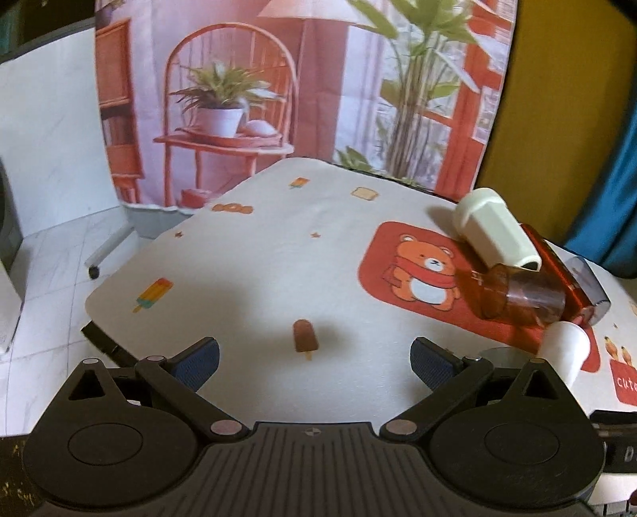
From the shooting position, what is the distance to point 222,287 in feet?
0.985

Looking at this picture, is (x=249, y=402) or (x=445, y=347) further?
(x=445, y=347)

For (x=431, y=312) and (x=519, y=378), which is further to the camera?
(x=431, y=312)

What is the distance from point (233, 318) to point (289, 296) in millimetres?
61

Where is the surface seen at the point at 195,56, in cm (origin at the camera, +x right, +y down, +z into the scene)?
(-31.5, -56.9, 59.9)

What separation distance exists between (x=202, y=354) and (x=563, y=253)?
0.648m

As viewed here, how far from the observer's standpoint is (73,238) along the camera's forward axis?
42.98 inches

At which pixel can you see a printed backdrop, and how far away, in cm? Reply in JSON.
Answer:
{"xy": [278, 99], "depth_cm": 66.5}

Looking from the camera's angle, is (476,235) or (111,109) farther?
(111,109)

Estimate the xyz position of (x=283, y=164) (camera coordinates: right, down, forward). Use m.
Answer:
(-0.061, -0.209, 0.570)

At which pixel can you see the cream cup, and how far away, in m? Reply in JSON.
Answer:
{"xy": [494, 230], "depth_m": 0.334}

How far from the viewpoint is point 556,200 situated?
1.581 ft

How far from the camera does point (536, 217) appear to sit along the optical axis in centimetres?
54.3

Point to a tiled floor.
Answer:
(47, 262)

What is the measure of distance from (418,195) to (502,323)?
310 millimetres

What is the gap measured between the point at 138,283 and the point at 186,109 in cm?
66.1

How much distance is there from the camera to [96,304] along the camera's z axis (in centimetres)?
25.6

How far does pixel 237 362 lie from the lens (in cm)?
23.8

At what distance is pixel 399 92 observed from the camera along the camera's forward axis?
591 mm

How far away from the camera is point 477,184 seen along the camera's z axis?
2.223 feet
